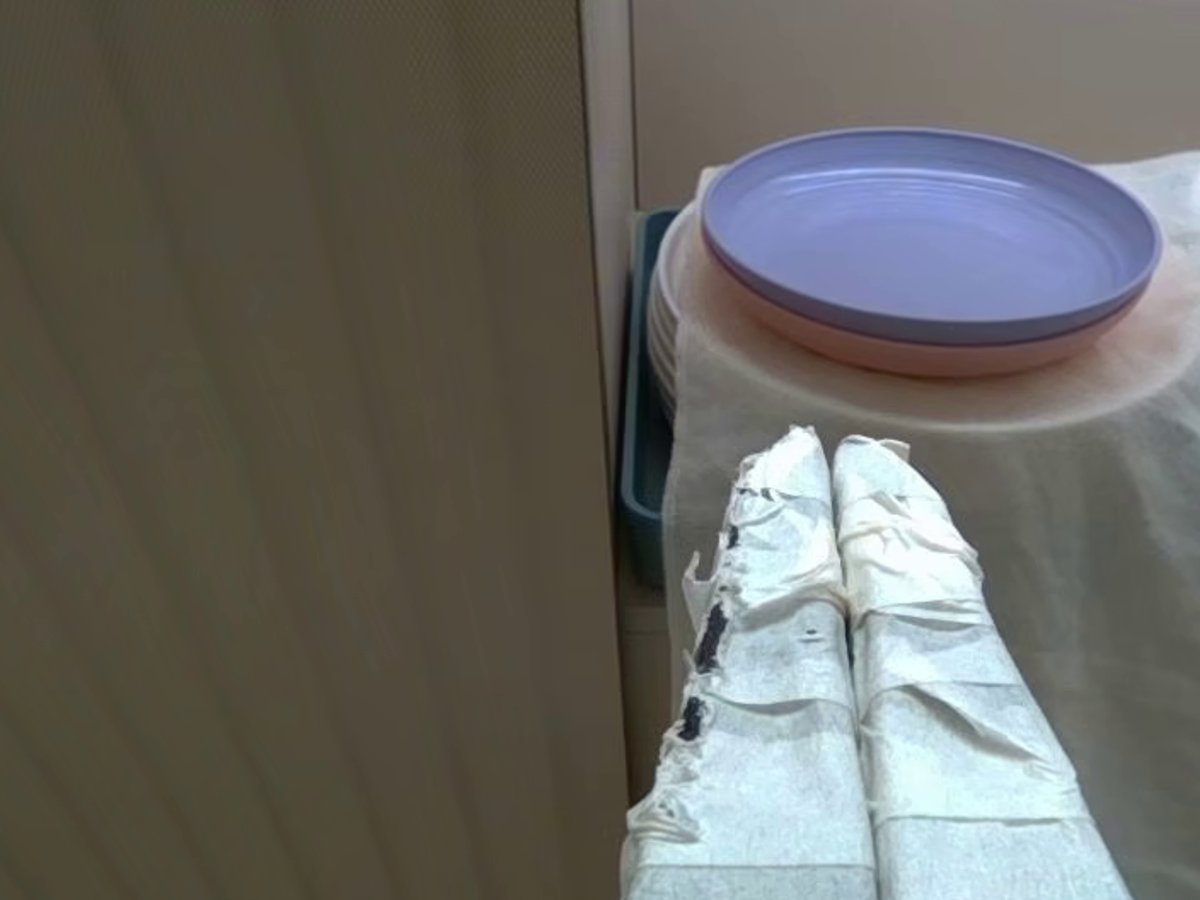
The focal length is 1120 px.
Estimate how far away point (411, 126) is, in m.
0.294
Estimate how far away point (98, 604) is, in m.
0.415
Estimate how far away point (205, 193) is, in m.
0.306
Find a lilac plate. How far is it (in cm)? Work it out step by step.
Location: (928, 236)
Edges: (703, 219), (1160, 254)
Span in pixels = sqrt((1160 - 703)^2 + (254 - 219)^2) = 458 px
True span: about 19.8 cm
Distance = focal length * true span / span in pixels = 1120 * 19.8 / 458 = 48.4 cm
